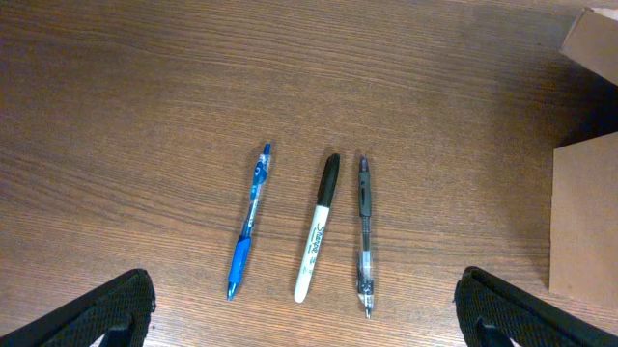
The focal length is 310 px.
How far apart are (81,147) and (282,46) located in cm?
22.0

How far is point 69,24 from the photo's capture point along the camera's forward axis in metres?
0.321

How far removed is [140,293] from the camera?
0.290 feet

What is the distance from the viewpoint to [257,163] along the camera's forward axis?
0.288 m

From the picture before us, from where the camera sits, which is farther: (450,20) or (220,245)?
(450,20)

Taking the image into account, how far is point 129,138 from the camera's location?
30.2 cm

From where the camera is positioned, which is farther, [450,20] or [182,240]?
[450,20]

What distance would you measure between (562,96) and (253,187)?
0.317 meters

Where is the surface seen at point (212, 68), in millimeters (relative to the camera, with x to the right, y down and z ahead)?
(-97, -106, 313)

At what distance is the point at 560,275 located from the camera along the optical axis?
274 millimetres

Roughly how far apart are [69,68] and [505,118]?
0.439m

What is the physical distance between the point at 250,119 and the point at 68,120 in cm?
18.0

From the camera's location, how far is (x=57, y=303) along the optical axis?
0.278 metres

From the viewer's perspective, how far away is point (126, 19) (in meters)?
0.322

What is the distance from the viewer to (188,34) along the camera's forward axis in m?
0.319

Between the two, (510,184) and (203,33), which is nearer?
(510,184)

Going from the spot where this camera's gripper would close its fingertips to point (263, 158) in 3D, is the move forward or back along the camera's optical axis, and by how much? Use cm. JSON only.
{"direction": "forward", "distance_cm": 19.3}

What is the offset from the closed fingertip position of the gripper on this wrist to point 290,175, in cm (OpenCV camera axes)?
(-1.7, -3.2, 20.1)

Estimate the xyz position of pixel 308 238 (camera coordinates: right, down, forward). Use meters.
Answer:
(-0.001, 0.057, 0.279)

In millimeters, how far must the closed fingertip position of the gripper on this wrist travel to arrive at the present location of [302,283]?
188

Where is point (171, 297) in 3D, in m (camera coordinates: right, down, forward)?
(-0.124, 0.111, 0.279)

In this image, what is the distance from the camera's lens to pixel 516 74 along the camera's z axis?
12.32 inches

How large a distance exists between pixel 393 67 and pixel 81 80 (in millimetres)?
313

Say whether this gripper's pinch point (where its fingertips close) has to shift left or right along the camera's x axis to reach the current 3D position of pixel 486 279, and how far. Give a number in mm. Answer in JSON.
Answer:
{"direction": "right", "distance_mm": 47}

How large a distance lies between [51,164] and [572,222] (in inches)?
18.81
